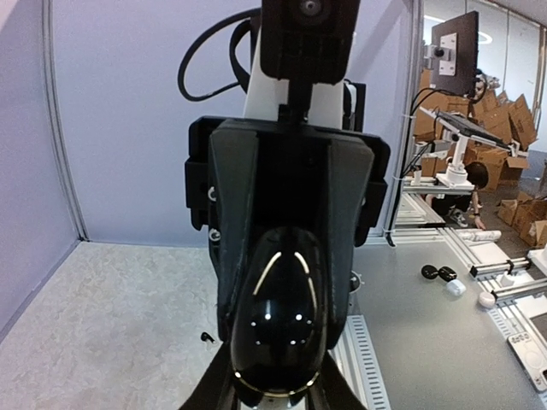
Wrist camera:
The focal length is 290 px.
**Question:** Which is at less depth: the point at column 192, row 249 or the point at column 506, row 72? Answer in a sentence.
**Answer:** For the point at column 192, row 249 versus the point at column 506, row 72, closer to the camera is the point at column 192, row 249.

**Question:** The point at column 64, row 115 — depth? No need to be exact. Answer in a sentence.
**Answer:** The image puts the point at column 64, row 115 at a depth of 71 cm.

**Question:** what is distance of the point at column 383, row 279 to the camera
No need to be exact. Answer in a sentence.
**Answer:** The distance between the lens and the point at column 383, row 279 is 69 cm.

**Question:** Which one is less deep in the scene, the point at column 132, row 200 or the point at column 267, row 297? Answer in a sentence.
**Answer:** Between the point at column 267, row 297 and the point at column 132, row 200, the nearer to the camera turns out to be the point at column 267, row 297.

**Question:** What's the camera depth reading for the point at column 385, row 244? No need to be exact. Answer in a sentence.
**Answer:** The distance between the lens and the point at column 385, row 244 is 84 cm.

